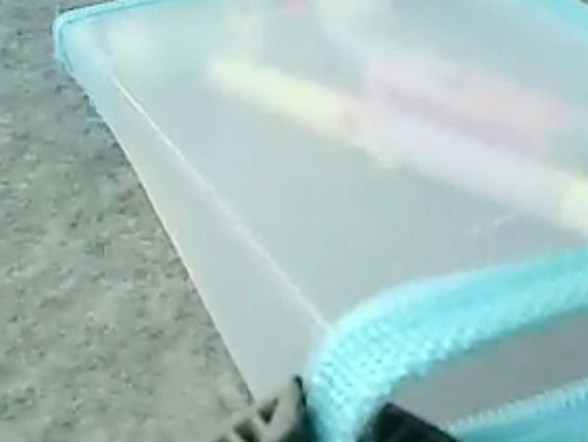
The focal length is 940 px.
Relative to the camera, the point at (40,269) sits at a depth of 0.233 metres.
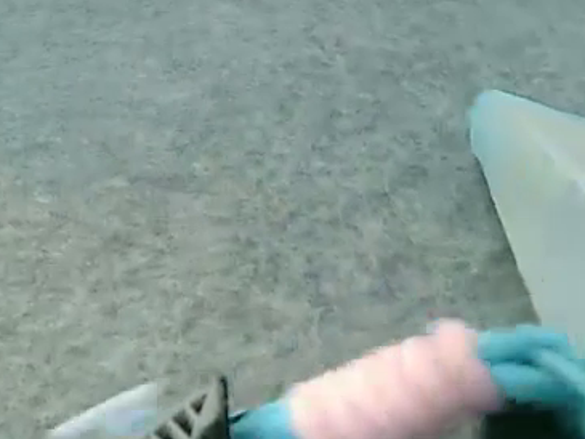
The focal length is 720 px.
Relative to the camera, the point at (23,239) sits at a depth of 0.257 metres.
